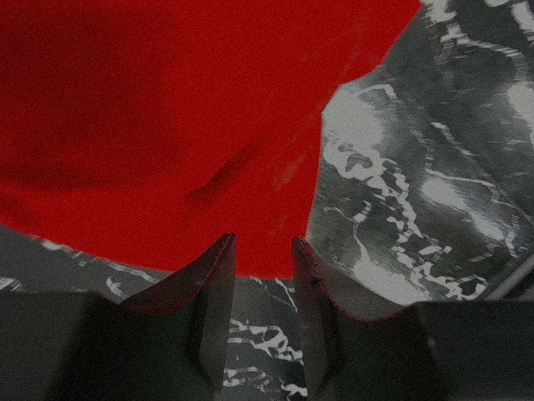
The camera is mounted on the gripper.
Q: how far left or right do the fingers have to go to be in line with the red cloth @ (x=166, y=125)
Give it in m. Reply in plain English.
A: About 0.057 m left, I think.
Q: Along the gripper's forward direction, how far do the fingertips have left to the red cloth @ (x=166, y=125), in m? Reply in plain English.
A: 0.073 m from the fingertips.
